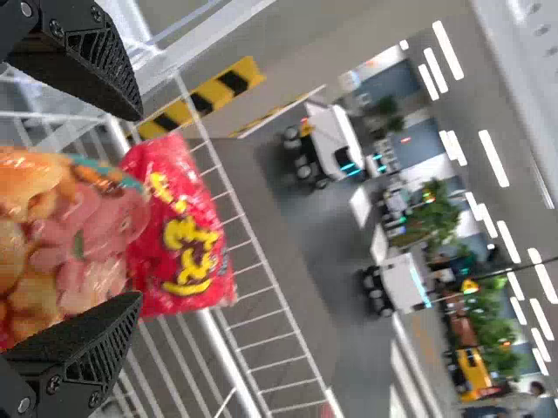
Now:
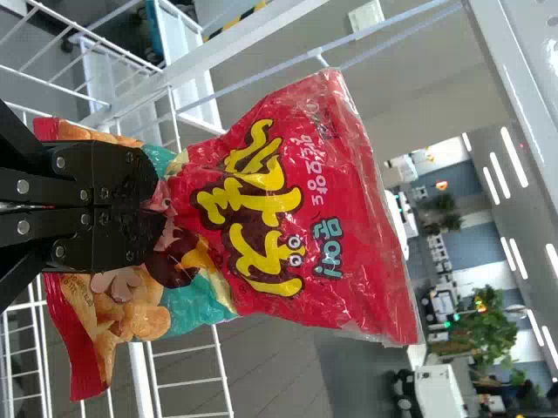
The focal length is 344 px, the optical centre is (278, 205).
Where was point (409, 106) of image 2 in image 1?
[355, 21]
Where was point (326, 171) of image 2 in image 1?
moved
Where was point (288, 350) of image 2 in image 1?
[285, 274]
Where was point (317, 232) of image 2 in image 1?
moved
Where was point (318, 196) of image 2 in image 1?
moved
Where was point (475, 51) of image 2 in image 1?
out of view
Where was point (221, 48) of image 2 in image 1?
[223, 24]
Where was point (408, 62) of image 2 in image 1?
out of view
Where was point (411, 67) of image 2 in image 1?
out of view
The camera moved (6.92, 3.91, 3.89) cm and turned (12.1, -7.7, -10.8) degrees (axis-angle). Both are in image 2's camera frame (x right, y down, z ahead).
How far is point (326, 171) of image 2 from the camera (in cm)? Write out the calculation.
Same point in image 1: it moved, so can't triangulate
Estimated depth ≈ 16.7 cm
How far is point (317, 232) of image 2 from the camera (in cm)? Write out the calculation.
Same point in image 1: it moved, so can't triangulate
Estimated depth ≈ 16.8 cm
